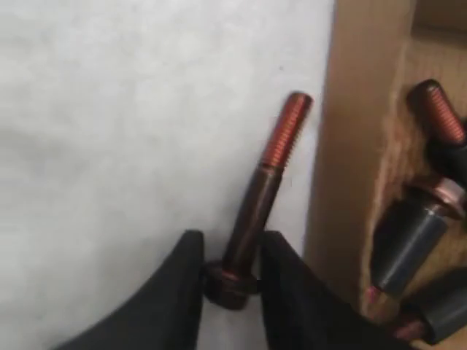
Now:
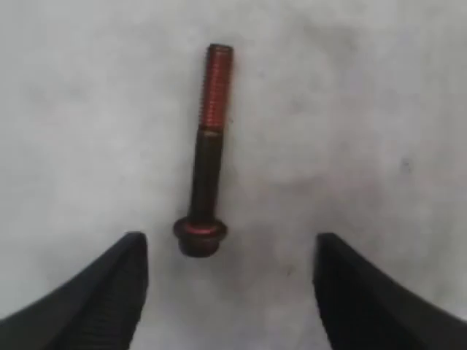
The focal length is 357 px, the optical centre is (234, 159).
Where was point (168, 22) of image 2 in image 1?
out of view
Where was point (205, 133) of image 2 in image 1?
moved
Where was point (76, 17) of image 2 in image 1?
out of view
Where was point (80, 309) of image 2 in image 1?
on the gripper
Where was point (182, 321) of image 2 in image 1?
out of view
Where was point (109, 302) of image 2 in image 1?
on the gripper
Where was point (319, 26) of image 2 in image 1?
[35, 127]
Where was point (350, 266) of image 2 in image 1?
on the gripper
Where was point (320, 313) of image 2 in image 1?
on the gripper
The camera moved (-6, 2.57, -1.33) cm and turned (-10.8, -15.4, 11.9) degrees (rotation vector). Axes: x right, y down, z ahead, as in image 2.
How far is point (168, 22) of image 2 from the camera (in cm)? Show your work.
Same point in image 1: out of view, so can't triangulate
Depth ≈ 12.1 cm
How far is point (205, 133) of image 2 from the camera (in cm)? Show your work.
Same point in image 1: it moved, so can't triangulate
Depth ≈ 12.4 cm
